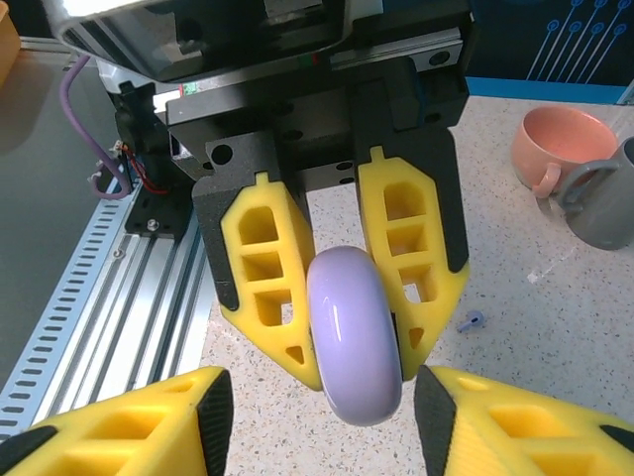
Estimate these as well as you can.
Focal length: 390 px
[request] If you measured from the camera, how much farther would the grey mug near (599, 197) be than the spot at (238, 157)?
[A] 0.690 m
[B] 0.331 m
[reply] B
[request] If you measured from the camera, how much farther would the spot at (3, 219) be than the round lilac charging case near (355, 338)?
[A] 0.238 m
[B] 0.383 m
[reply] B
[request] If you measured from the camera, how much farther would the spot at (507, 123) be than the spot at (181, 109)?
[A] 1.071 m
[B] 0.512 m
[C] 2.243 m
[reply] B
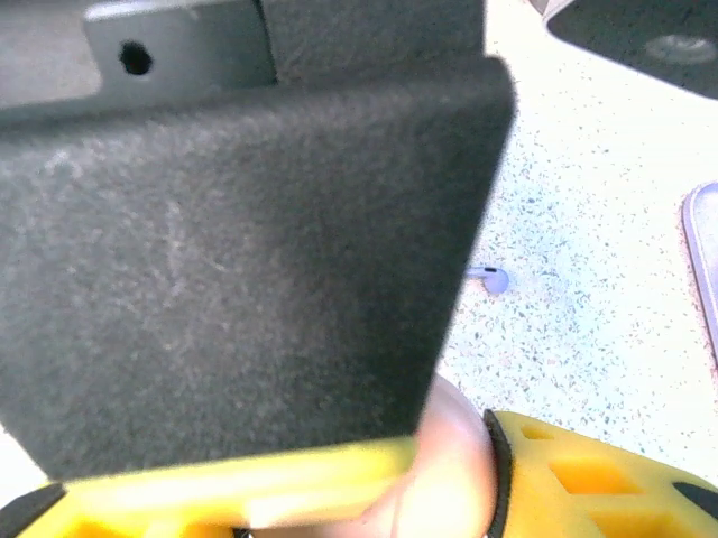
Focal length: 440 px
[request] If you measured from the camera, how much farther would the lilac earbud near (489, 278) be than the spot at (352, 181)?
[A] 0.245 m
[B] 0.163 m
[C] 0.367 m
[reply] A
